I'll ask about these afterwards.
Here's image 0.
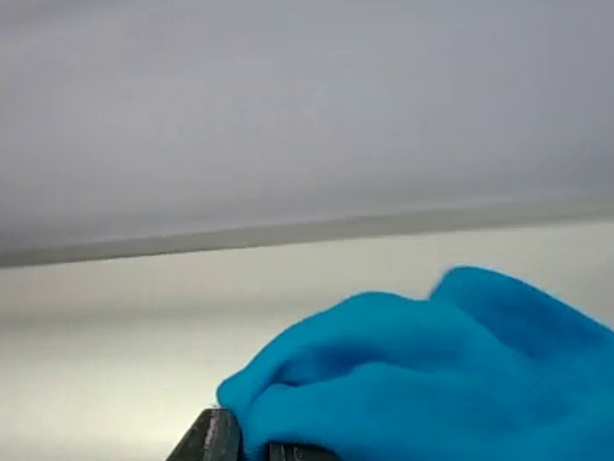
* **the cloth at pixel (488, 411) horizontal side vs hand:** Right.
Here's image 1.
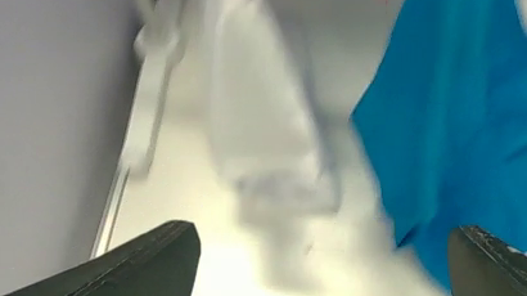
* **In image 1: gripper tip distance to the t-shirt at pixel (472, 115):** 16.7 in.
